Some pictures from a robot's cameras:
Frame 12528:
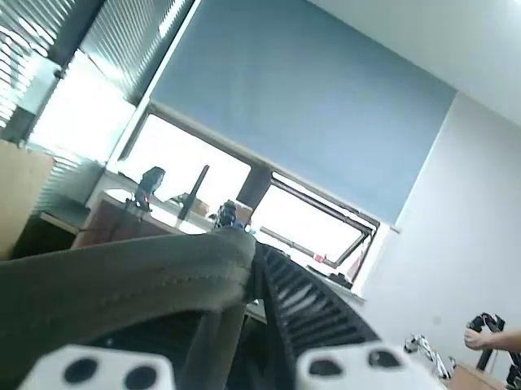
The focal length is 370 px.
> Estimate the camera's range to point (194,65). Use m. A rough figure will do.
2.3 m
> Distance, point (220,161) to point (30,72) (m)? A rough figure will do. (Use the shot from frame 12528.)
1.3 m
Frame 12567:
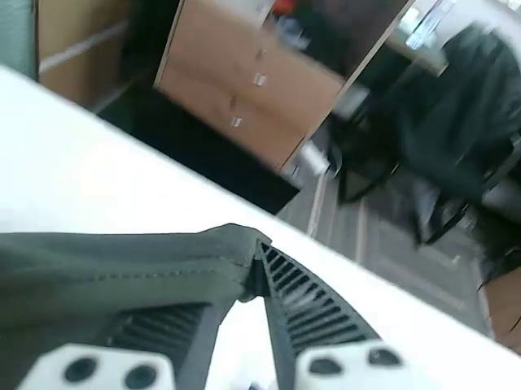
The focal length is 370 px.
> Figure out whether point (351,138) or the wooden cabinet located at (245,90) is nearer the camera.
the wooden cabinet located at (245,90)
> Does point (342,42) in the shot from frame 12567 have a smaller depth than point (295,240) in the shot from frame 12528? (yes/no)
yes
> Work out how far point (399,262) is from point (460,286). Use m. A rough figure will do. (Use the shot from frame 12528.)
0.5 m
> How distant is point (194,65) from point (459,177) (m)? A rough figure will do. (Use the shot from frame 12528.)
2.0 m
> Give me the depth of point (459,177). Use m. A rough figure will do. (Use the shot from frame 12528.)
2.7 m
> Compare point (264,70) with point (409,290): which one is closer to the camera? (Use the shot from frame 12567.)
point (264,70)
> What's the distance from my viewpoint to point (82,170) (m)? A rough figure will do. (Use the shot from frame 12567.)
0.4 m
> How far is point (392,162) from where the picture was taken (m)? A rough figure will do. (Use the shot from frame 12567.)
1.5 m
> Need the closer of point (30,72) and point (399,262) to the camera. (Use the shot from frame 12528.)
point (30,72)
